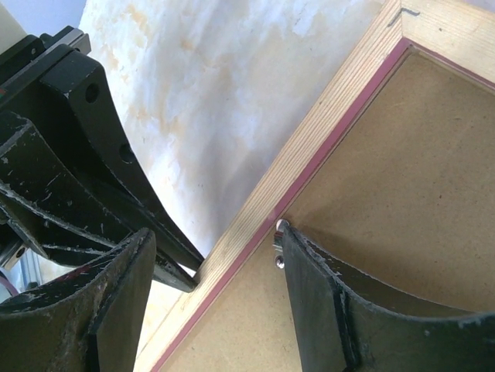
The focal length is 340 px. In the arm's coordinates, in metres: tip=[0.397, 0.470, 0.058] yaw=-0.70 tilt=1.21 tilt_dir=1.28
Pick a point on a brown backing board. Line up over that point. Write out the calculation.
Brown backing board: pixel (426, 201)
Going straight down, the gripper lands at: (244, 235)
Offset right in the picture ≈ 0.075 m
Offset up in the picture ≈ 0.011 m
Picture right, in the arm's axes = (cos(yaw), sin(yaw)) = (cos(-0.70), sin(-0.70)) = (0.765, -0.644)
Picture up, in the arm's axes = (-sin(yaw), cos(yaw)) = (0.644, 0.765)
Move = offset right × picture right + offset up × picture up = 0.075 × (0.765, -0.644) + 0.011 × (0.644, 0.765) = (0.064, -0.040) m
Target = tip + move = (0.397, 0.470) + (0.064, -0.040) = (0.461, 0.430) m
Length of the move = √(0.064² + (-0.040)²) = 0.075 m
Lined up before the move (within 0.02 m)? 0.075 ≥ 0.02, so no
